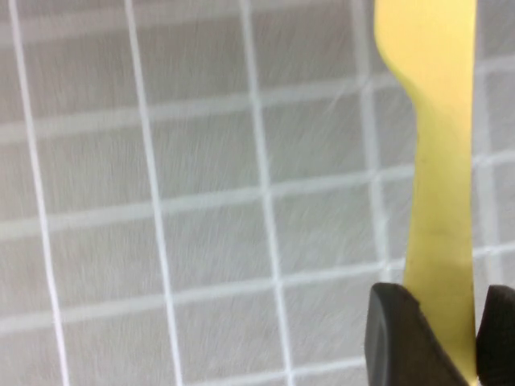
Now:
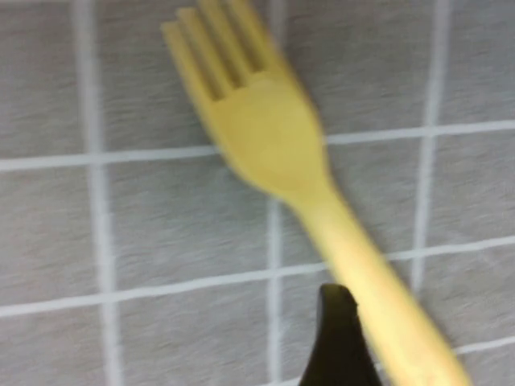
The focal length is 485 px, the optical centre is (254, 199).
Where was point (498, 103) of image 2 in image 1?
out of view
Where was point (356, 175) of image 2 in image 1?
hidden
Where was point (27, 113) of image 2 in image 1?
[215, 97]
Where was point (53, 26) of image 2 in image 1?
[228, 48]
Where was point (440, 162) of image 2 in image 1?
[494, 109]
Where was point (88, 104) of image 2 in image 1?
[248, 89]
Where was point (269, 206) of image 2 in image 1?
[367, 147]
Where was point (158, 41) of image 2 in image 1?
[287, 49]
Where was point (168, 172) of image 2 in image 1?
[297, 128]
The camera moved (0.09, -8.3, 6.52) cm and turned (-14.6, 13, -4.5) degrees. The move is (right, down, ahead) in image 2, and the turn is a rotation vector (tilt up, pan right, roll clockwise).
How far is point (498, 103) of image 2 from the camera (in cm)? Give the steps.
Same point in image 1: out of view, so can't triangulate
Depth: about 17.1 cm
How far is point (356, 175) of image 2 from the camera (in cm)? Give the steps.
Same point in image 1: hidden, so can't triangulate
Depth: about 16.4 cm
